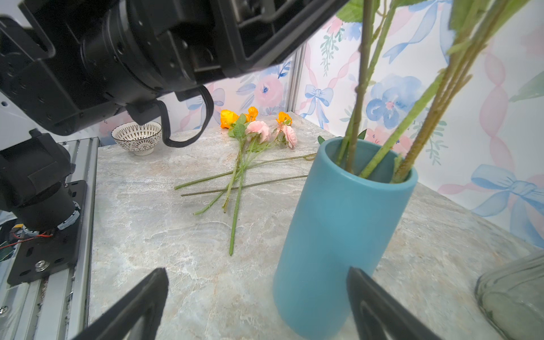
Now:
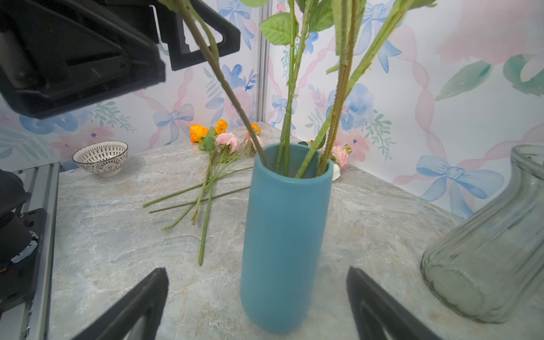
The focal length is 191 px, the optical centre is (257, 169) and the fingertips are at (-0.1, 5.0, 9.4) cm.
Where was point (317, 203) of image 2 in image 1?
[393, 212]
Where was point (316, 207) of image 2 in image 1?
[391, 217]
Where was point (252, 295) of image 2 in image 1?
[286, 295]
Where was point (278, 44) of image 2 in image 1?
[349, 21]
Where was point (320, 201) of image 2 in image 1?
[397, 211]
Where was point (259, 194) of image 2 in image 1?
[318, 191]
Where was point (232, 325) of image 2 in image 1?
[263, 323]
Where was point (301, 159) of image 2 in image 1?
[368, 159]
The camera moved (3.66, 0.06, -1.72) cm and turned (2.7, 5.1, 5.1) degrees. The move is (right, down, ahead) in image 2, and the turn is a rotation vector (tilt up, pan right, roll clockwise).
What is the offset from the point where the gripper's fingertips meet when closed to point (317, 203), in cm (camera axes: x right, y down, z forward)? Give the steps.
In image 1: (393, 212)
Lens distortion: small
Without the rotation = (393, 212) rotated by (-2.7, -5.1, -5.1) degrees = (373, 208)
Parallax in x = 373 - 317 = 56 px
Pixels from centre = 373 - 257 = 116 px
Depth = (focal length × move right - pixels from centre × move ahead) / parallax = (191 × 3.66 - 116 × (-1.72)) / 56 = (699.06 - (-199.52)) / 56 = 898.58 / 56 = 16.0 cm
Right of the camera ≈ 5.1 cm
Down from the camera ≈ 2.7 cm
Offset = (right, down, depth) - fingertips = (5.1, 2.7, 16.0) - (-0.1, 5.0, 9.4) = (5.2, -2.3, 6.6) cm
Is that point where the fingertips would close? no
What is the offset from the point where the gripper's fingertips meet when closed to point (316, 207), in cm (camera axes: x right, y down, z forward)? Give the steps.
In image 1: (391, 217)
Lens distortion: small
Without the rotation = (391, 217) rotated by (-2.7, -5.1, -5.1) degrees = (372, 213)
Parallax in x = 372 - 316 = 56 px
Pixels from centre = 372 - 257 = 115 px
Depth = (focal length × move right - pixels from centre × move ahead) / parallax = (191 × 3.66 - 115 × (-1.72)) / 56 = (699.06 - (-197.8)) / 56 = 896.86 / 56 = 16.0 cm
Right of the camera ≈ 5.0 cm
Down from the camera ≈ 3.0 cm
Offset = (right, down, depth) - fingertips = (5.0, 3.0, 16.0) - (-0.1, 5.0, 9.4) = (5.1, -2.0, 6.6) cm
Is that point where the fingertips would close? no
